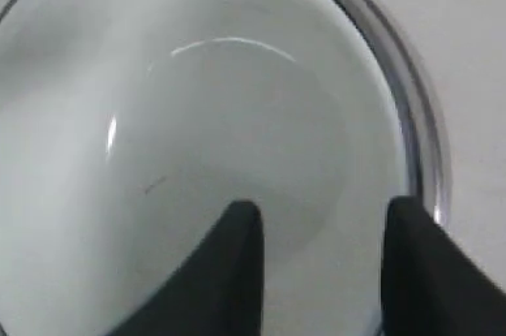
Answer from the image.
**Question:** The white bowl at (168, 155): left or right of the hand?
Options: left | right
**Answer:** left

**Question:** remaining TCP advance to the white bowl at (168, 155)?
Options: 7.5 inches | 3.9 inches | 14.4 inches
**Answer:** 3.9 inches

